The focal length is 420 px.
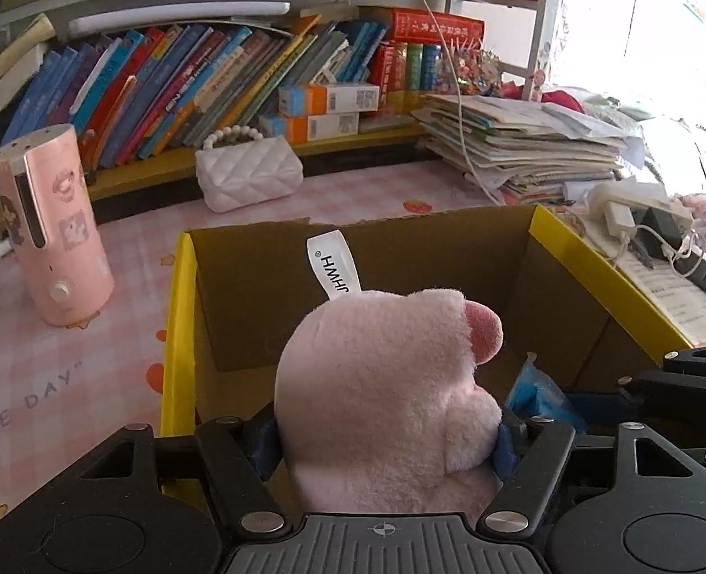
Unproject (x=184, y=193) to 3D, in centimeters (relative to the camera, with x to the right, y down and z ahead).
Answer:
(-22.5, -12.3, 51.2)

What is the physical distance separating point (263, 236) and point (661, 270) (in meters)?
0.47

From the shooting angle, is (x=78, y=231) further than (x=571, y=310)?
Yes

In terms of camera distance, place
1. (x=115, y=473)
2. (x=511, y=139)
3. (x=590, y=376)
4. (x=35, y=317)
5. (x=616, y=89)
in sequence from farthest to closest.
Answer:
(x=616, y=89) → (x=511, y=139) → (x=35, y=317) → (x=590, y=376) → (x=115, y=473)

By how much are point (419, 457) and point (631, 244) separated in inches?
19.30

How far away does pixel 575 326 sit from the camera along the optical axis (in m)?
0.24

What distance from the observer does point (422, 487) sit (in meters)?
0.10

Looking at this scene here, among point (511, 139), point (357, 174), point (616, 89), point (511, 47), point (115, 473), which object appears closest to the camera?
point (115, 473)

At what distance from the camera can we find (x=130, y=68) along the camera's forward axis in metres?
0.44

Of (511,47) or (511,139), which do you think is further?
(511,47)

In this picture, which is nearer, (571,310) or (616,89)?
(571,310)

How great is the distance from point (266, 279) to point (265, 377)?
7.8cm

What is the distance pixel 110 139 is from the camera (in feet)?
1.56

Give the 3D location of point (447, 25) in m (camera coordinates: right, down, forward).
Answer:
(0.164, -0.483, 0.644)

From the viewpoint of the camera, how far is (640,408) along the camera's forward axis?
0.452 ft

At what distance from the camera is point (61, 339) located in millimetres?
297

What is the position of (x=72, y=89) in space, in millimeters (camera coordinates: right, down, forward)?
(-374, -259, 411)

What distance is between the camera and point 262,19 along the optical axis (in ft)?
1.65

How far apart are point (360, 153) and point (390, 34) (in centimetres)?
22.2

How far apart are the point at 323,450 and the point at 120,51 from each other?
559 millimetres

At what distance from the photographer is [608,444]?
79 millimetres

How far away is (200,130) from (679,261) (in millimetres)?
681

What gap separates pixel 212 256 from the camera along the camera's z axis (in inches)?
8.90
